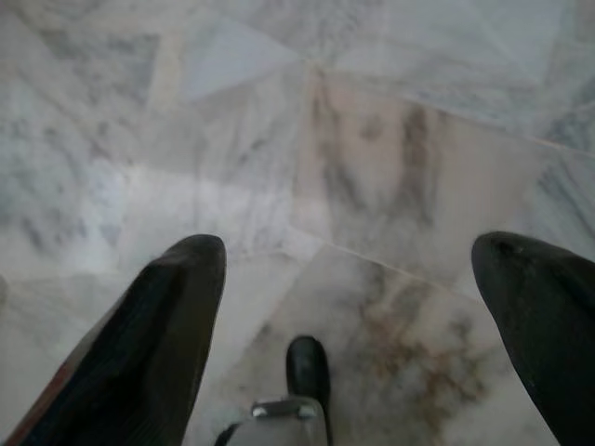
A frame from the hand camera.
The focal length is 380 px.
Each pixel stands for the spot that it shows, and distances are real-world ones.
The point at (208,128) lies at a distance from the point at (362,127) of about 29 centimeters.
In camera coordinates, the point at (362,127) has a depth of 71 centimeters.
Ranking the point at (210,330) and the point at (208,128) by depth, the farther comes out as the point at (208,128).
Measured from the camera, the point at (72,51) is 83 centimeters away.
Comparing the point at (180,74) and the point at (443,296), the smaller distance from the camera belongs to the point at (443,296).
